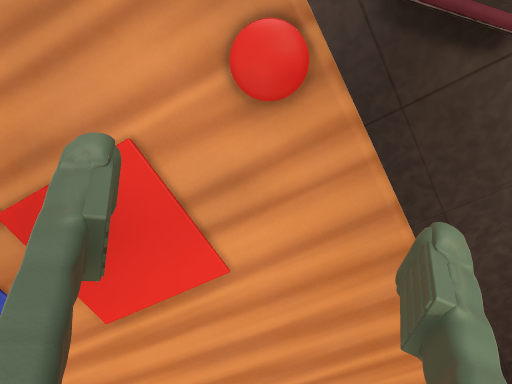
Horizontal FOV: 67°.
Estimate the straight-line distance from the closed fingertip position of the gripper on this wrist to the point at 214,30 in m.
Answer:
0.158

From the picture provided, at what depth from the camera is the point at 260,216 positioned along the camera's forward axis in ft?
1.020

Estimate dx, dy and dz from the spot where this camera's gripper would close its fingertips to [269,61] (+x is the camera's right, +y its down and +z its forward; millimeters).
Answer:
(4, -88, 106)

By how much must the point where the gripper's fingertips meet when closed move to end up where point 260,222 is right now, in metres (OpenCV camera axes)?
(-0.001, 0.017, 0.178)

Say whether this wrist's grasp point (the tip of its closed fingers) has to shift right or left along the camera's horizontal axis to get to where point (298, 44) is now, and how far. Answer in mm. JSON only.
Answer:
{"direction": "right", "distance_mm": 21}

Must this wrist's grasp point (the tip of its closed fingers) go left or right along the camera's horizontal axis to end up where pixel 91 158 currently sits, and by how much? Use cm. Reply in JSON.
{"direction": "left", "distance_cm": 5.1}

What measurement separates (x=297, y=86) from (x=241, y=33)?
0.156 ft

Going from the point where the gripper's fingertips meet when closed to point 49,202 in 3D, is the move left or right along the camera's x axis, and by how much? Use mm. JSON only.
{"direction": "left", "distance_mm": 55}

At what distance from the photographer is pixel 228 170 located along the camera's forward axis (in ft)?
0.958

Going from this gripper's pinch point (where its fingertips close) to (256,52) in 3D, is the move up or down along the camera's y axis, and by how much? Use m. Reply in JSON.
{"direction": "up", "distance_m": 0.093}

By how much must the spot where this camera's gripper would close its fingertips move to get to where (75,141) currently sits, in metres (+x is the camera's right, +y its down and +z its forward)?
(-0.057, -0.022, -0.021)

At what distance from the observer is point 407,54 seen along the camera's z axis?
110.1 cm

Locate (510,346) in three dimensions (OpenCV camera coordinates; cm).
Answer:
(107.4, 65.2, 164.7)

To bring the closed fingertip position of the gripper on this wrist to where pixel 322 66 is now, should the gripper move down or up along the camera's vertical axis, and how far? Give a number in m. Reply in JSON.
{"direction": "up", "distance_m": 0.089}

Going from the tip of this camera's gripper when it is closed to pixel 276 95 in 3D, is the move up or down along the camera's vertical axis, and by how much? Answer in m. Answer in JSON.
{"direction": "up", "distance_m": 0.070}

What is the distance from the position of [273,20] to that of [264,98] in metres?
0.047

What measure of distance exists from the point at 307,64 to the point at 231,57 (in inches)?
1.88

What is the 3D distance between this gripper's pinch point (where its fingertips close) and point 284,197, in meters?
0.167

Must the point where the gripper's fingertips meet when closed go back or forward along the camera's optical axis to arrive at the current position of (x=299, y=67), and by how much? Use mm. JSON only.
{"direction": "forward", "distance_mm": 107}

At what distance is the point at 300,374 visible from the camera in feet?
1.319
